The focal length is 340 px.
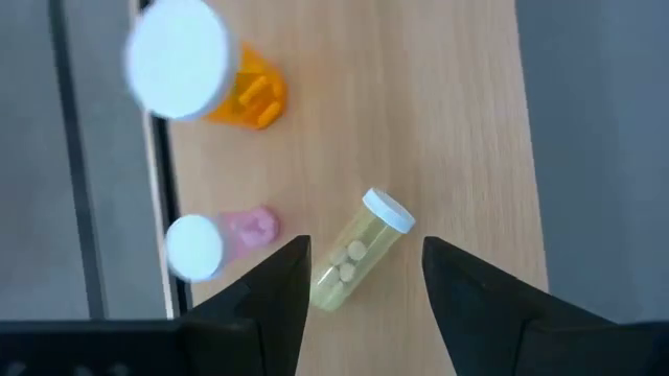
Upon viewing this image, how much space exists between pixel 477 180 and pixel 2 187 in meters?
0.504

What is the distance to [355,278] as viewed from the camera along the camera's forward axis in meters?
0.182

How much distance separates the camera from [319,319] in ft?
0.620

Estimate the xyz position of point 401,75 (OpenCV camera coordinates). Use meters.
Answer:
(0.033, -0.059, 0.171)

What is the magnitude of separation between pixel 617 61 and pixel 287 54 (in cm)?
18.4

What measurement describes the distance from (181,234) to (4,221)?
1.362ft

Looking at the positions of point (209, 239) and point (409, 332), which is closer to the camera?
point (209, 239)

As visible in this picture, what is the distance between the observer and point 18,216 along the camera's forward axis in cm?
38.7

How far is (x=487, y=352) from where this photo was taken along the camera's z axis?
0.069 m

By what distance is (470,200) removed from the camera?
0.167m

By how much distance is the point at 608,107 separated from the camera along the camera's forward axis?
0.190 meters

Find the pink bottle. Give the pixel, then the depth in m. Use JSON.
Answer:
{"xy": [218, 238], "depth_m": 0.130}

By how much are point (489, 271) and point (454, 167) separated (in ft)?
0.317

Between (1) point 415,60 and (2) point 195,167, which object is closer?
(1) point 415,60

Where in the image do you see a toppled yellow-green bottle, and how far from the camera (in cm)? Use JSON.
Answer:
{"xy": [359, 250], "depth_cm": 18.1}

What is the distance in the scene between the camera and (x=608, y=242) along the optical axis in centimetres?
19.4

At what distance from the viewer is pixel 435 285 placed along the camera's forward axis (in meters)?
0.094

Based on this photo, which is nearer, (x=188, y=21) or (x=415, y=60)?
(x=188, y=21)

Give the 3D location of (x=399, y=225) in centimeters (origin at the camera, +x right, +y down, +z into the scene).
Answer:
(2.8, 1.5, 15.4)
